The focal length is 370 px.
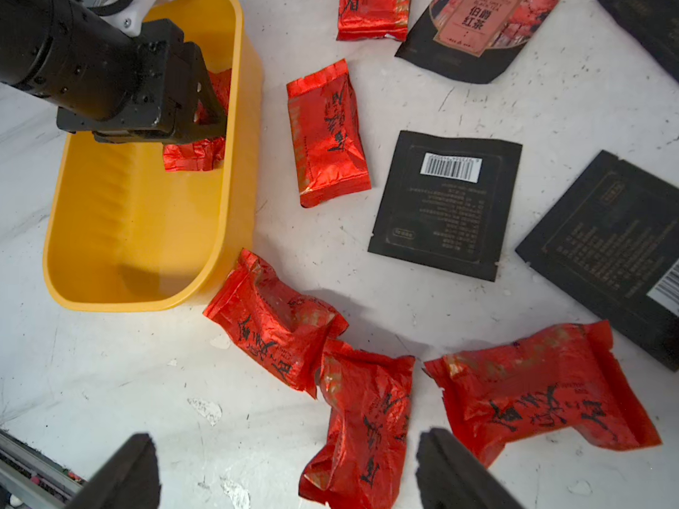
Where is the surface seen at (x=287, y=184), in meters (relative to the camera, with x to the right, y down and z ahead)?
(-0.044, -0.053, 0.298)

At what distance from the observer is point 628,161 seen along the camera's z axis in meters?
0.246

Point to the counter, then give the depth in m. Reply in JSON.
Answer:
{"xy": [103, 391], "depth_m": 0.295}

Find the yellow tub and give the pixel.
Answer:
(132, 303)

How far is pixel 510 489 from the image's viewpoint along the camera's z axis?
22.3 centimetres

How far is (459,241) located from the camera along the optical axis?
0.835 feet

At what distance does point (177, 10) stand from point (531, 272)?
1.070 ft

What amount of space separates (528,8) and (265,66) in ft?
0.672

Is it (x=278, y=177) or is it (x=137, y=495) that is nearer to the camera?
(x=137, y=495)

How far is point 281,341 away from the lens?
0.234m

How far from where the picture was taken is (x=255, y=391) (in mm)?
267

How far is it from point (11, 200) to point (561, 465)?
546mm

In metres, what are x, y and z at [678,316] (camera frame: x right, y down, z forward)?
(0.171, 0.029, 0.222)

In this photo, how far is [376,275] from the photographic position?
265 mm

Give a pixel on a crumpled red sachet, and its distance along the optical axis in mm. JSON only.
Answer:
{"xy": [358, 431], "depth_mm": 213}

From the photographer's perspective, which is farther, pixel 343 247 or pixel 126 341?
pixel 126 341

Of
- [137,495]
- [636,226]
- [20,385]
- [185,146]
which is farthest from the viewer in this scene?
[20,385]

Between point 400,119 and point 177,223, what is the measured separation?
0.200m

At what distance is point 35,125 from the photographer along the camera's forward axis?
1.320ft

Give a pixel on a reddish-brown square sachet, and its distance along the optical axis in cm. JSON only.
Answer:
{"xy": [483, 15], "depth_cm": 28.2}

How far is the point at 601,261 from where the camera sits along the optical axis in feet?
0.769
